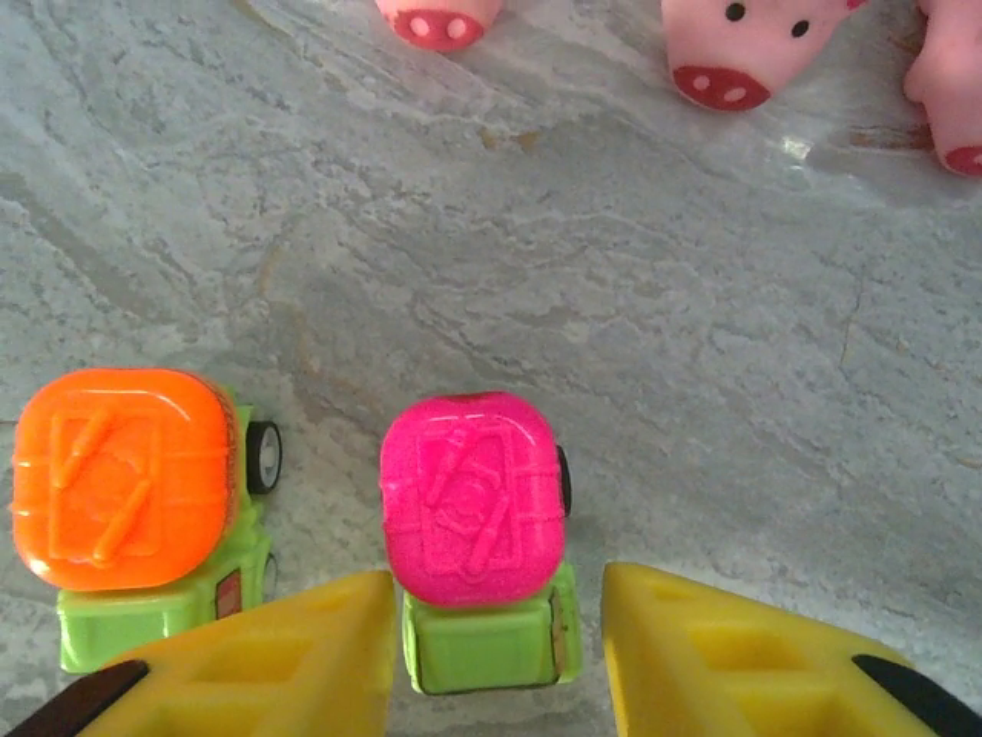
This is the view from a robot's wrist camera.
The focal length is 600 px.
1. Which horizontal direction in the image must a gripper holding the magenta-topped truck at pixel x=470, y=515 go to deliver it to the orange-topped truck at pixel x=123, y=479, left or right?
left
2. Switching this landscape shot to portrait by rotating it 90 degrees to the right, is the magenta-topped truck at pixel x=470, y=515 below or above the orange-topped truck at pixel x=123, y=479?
below
